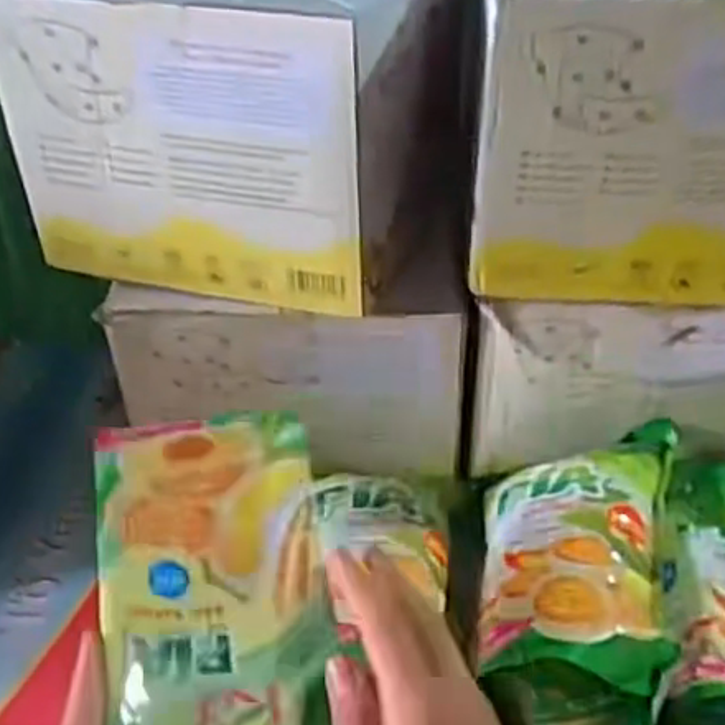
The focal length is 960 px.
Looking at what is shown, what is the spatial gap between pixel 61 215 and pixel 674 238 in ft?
1.309

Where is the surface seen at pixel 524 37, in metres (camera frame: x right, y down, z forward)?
(0.087, -0.173, 0.529)

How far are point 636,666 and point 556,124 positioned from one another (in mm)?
307

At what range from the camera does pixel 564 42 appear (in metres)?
0.529

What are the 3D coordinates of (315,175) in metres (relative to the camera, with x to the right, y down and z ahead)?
(-0.028, -0.111, 0.581)

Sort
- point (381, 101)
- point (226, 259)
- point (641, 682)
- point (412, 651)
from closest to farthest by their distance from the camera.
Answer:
point (412, 651), point (641, 682), point (381, 101), point (226, 259)

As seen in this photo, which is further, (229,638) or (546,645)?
(546,645)

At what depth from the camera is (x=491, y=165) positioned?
1.901ft

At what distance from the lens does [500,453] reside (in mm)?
708

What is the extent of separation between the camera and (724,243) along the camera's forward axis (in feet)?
1.955

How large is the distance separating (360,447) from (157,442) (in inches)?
12.56

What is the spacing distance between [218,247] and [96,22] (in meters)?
0.149

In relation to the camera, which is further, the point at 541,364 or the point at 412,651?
the point at 541,364

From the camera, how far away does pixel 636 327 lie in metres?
0.634

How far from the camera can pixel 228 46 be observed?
1.830 feet

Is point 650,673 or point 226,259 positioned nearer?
point 650,673

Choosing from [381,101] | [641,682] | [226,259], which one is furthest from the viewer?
[226,259]

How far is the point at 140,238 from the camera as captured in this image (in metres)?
0.639

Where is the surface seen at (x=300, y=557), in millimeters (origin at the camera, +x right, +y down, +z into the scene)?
(-30, 95, 460)

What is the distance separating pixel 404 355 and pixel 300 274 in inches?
7.25

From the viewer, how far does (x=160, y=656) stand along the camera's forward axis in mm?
420

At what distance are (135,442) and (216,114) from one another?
21.1cm

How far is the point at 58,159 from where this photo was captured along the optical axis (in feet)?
2.066
